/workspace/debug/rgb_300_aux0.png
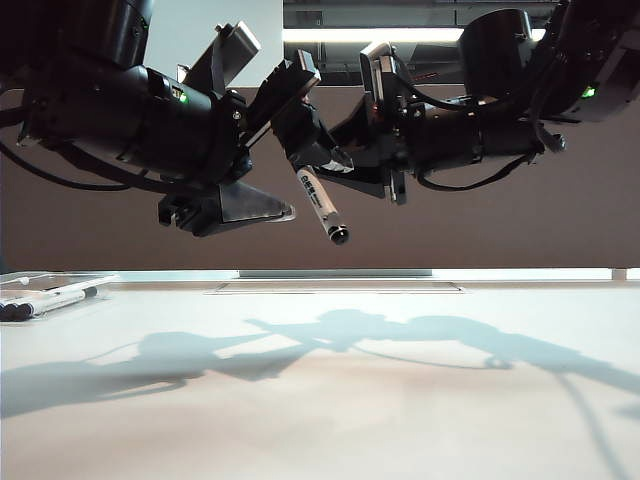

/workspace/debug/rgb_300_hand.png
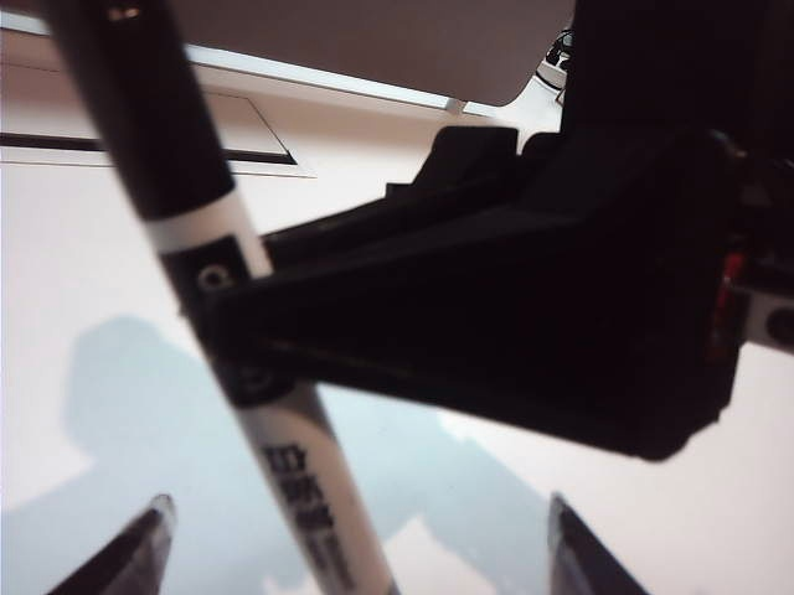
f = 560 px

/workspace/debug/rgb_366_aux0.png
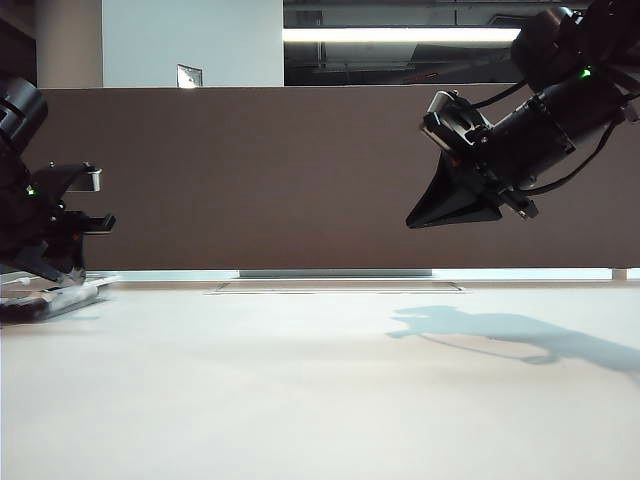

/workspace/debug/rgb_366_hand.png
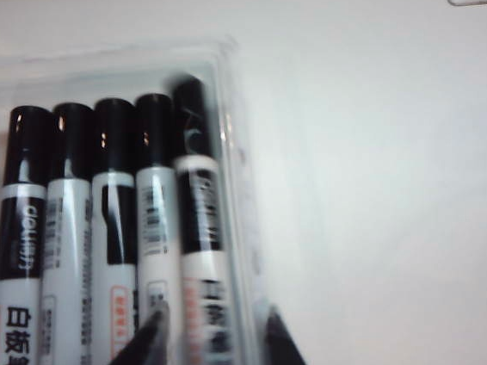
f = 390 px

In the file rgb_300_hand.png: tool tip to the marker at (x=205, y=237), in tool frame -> Left 19 mm / up 49 mm / forward 8 mm.
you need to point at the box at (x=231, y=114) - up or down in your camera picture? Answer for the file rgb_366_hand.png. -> Up.
